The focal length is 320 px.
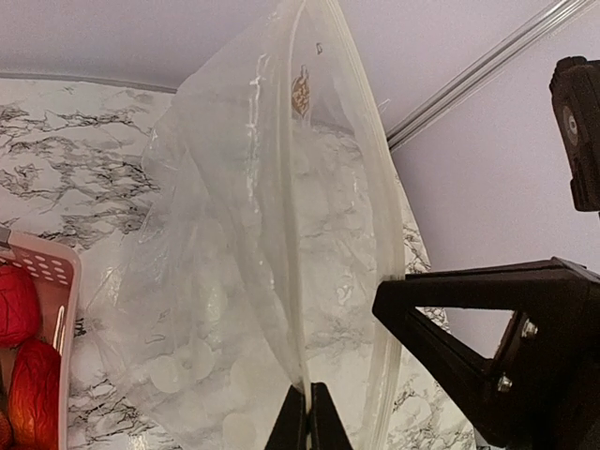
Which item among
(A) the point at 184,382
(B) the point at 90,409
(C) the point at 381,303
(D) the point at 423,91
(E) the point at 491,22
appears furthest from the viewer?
(D) the point at 423,91

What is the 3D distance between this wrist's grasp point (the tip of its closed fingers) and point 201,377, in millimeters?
232

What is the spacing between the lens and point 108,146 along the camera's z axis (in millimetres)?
321

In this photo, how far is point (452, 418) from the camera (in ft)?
1.499

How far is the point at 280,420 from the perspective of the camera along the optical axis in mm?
70

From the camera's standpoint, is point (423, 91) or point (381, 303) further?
point (423, 91)

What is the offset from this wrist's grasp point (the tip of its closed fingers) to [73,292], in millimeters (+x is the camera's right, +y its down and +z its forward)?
(-165, -10, 86)

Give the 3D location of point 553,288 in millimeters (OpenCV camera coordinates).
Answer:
(76, 17, 75)

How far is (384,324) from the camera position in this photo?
126 mm

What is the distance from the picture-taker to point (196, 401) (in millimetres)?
267

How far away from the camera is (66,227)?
0.855 feet

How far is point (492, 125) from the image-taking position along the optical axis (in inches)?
20.57

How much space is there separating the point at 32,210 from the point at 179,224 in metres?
0.167

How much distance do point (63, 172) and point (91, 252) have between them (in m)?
0.103

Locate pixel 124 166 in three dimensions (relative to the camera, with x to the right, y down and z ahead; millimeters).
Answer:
(-213, -76, 324)

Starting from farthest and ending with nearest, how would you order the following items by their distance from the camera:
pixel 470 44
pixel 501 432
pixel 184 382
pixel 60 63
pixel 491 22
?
1. pixel 470 44
2. pixel 491 22
3. pixel 60 63
4. pixel 184 382
5. pixel 501 432

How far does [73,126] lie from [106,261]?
0.181 m

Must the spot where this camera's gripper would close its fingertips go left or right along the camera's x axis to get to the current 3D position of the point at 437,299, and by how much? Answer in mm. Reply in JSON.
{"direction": "right", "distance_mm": 47}

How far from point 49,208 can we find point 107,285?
0.106 m

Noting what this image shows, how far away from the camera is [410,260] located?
561 millimetres

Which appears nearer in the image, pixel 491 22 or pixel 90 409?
pixel 90 409

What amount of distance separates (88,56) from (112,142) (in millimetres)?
147

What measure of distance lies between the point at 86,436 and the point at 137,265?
179 mm

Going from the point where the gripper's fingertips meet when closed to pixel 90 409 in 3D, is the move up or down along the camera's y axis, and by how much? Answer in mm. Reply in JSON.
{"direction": "down", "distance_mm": 107}

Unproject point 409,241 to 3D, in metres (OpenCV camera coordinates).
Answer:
(0.198, 0.020, 0.585)

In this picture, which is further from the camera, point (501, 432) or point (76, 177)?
point (76, 177)

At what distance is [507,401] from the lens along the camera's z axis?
8.0 cm
